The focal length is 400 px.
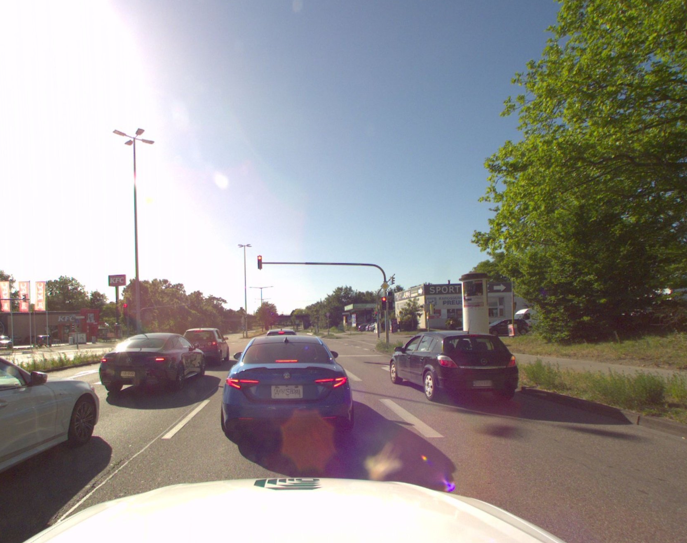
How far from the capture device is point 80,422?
15.2 ft

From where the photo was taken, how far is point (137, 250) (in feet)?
82.5

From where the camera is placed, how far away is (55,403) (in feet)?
13.3

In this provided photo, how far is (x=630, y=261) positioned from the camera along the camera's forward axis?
49.9ft

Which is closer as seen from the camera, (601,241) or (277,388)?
(277,388)

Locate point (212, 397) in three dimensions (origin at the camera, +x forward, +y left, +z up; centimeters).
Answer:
(819, 292, -272)

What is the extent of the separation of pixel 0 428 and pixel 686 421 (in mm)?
8533

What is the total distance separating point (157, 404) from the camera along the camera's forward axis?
7644 millimetres

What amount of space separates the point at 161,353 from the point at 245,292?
174ft

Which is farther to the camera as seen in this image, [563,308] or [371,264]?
[371,264]

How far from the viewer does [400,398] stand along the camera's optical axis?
860 centimetres

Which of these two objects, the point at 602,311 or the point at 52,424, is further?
the point at 602,311

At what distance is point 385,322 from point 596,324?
48.6 m

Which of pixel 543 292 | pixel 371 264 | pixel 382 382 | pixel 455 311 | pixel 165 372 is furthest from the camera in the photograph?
pixel 455 311

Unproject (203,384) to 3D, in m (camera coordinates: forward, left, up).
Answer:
(10.37, 3.93, -3.06)

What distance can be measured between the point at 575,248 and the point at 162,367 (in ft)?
46.4

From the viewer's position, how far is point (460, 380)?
7835 millimetres

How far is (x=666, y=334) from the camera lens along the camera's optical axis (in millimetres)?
13766

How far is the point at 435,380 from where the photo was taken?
8.32 metres

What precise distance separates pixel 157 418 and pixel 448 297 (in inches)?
2165

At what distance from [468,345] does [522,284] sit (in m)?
10.8

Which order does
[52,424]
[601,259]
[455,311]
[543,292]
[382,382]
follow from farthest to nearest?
[455,311] → [543,292] → [601,259] → [382,382] → [52,424]

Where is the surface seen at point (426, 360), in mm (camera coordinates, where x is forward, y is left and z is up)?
(8720, -1687, -1883)
